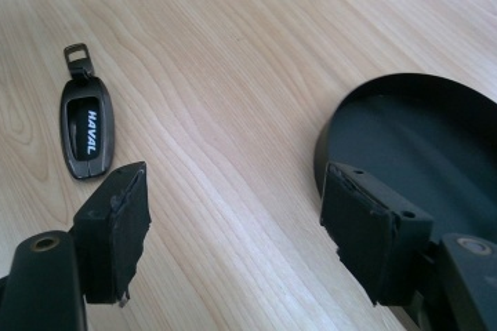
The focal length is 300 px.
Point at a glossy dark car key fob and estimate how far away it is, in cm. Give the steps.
Position in the image: (86, 116)
Opposite edges: (61, 111), (112, 111)
Apparent size = 112 - 61 = 51 px
Actual size ~ 3.9 cm
Depth = focal length * actual size / apparent size = 300 * 3.9 / 51 = 22.9 cm
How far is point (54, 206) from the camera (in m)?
0.220
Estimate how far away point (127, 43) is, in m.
0.282
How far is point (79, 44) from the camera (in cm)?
27.3
